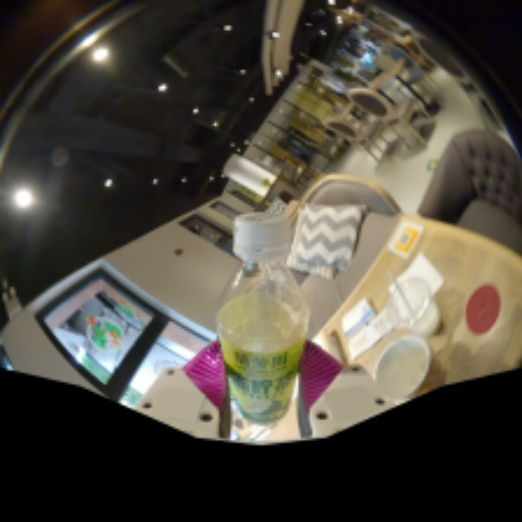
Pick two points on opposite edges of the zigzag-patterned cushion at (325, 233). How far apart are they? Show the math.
Actual size: about 44.4 cm
Edge pixels: (316, 273), (333, 205)
Size in pixels = sqrt((333 - 316)^2 + (273 - 205)^2) = 70 px
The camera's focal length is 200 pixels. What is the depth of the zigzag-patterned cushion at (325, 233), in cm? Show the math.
Depth = focal length * actual size / size in pixels = 200 * 44.4 / 70 = 126.9 cm
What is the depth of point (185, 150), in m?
3.43
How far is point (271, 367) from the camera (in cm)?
9.8
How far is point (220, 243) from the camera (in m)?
4.08
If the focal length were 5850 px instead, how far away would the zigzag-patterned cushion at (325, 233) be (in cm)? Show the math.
Depth = focal length * actual size / size in pixels = 5850 * 44.4 / 70 = 3710.6 cm
